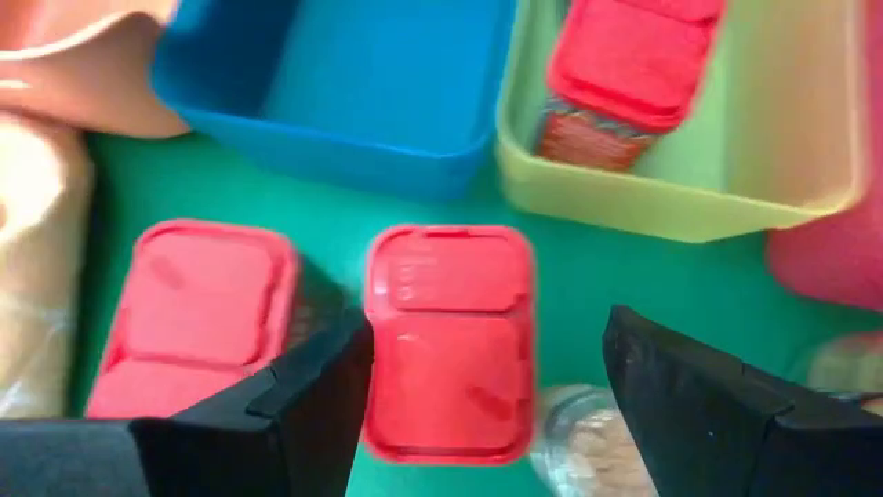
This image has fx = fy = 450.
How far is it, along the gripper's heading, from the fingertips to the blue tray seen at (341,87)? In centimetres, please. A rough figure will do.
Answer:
It's 15 cm.
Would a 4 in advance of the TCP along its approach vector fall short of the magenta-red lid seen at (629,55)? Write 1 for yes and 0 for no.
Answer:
0
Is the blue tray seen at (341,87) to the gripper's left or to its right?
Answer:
Left, I think.
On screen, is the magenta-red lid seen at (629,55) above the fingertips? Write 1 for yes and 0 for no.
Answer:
1.
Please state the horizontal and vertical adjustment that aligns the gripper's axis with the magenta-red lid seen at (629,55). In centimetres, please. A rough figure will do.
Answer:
Move 5 cm to the right and 7 cm up.
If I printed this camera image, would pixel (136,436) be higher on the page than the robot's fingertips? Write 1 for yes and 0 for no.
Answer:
0.
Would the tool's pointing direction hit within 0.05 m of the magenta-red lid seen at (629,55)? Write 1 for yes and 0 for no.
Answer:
0
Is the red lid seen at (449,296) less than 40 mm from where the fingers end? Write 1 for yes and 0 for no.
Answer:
1
